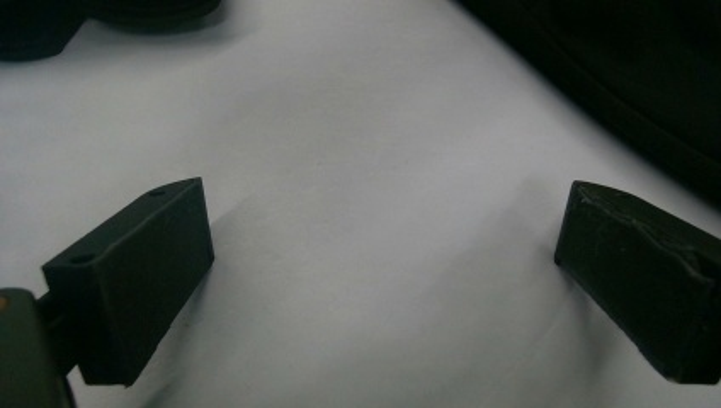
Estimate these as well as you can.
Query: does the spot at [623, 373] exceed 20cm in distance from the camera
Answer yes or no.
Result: No
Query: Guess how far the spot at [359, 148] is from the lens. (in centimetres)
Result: It's about 11.3cm away.
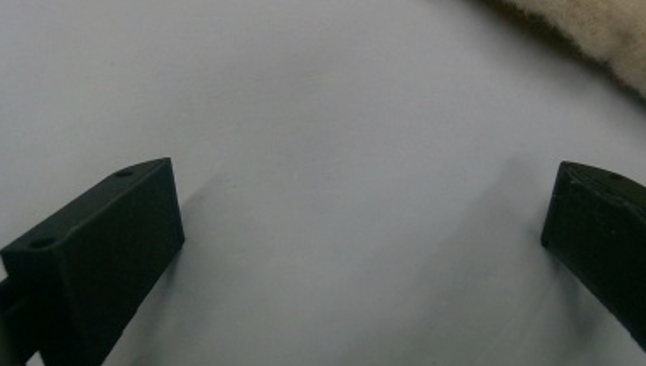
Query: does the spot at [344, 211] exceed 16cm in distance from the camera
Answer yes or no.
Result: No
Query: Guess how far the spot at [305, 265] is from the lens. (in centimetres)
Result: It's about 9.6cm away.
